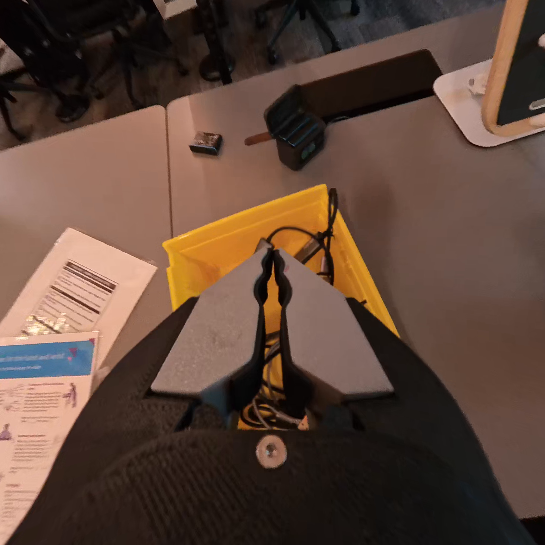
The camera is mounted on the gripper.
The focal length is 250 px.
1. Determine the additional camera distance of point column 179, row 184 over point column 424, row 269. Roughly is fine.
12 centimeters
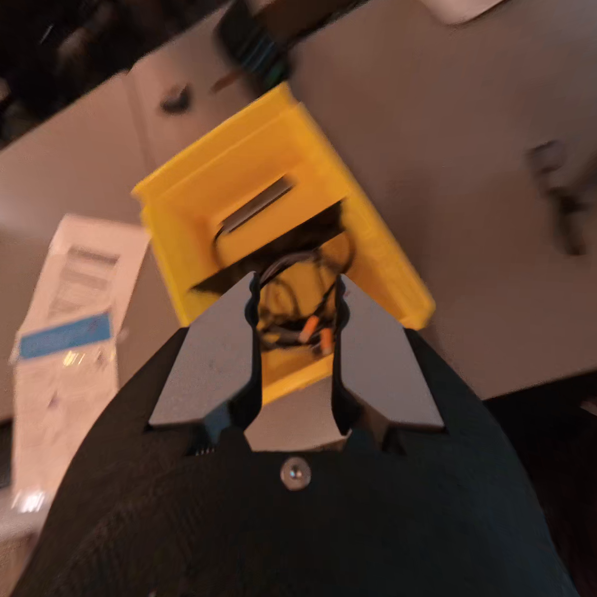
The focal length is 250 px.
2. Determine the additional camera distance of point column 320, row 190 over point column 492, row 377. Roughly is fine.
8 centimeters
